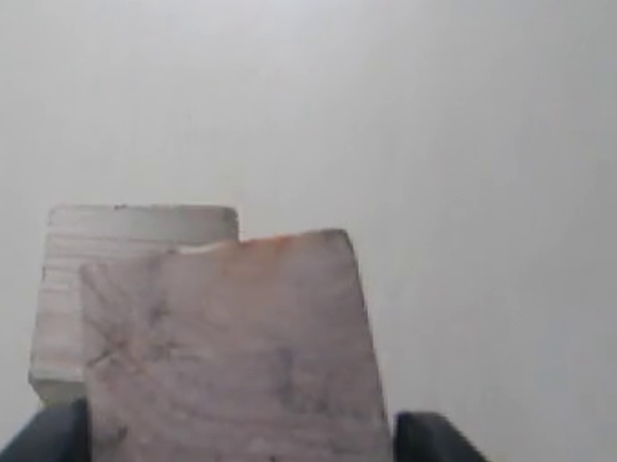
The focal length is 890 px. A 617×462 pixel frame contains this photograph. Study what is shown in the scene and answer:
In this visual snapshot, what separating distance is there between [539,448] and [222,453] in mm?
330

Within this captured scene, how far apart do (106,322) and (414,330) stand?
316mm

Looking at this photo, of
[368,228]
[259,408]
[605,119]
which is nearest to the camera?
[259,408]

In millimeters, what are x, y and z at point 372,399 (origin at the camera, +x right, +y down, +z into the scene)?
(8, 21, 114)

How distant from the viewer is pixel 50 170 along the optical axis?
1.470 feet

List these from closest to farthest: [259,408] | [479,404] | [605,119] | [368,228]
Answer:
[259,408], [479,404], [368,228], [605,119]

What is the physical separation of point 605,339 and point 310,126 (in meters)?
0.18

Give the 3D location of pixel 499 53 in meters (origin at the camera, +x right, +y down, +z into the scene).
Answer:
(0.102, -0.095, 0.493)

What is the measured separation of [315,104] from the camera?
47.4 centimetres

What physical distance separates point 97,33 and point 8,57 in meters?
0.05

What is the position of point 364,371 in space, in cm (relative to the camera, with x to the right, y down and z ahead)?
(0.7, 1.8, 11.6)

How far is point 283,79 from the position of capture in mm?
480

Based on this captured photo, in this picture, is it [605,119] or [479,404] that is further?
[605,119]

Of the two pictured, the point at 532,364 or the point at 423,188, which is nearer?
the point at 532,364

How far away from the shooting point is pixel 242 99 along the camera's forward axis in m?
0.47

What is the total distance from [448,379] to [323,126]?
0.14 meters

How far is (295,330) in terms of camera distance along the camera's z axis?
0.12 metres

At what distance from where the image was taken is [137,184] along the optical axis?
448mm

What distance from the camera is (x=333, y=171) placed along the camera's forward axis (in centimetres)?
45.8

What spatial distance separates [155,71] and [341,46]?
4.01 inches

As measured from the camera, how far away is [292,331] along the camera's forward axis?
0.12 meters

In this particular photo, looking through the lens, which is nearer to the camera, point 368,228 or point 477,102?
point 368,228

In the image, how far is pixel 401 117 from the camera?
473mm
